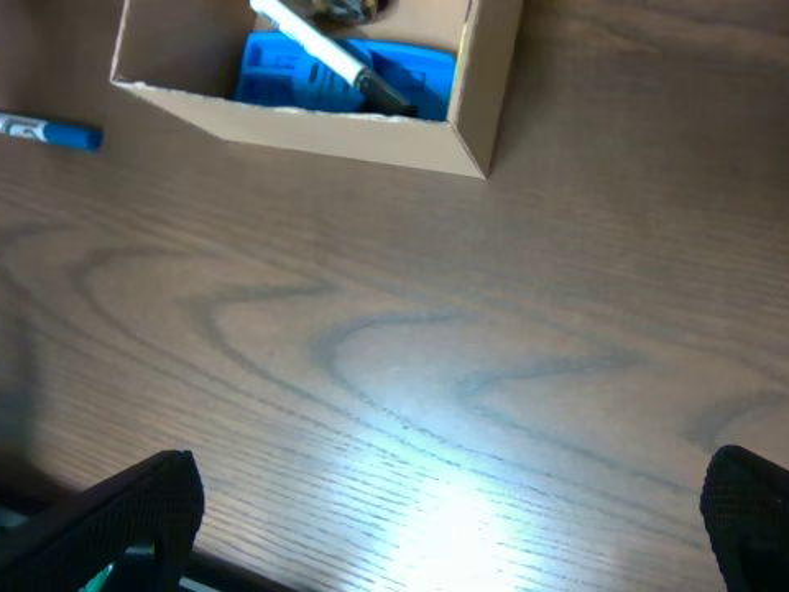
Looking at the image, does the box near (183, 35) sit to the right of the end effector?
=> no
Report the distance the box near (183, 35) lies ahead of the fingertips along the gripper's heading. (Unit: mm) Just the number.
=> 280
quick one: wrist camera frame, up or down for the fingers to point at the box near (183, 35)
=> up
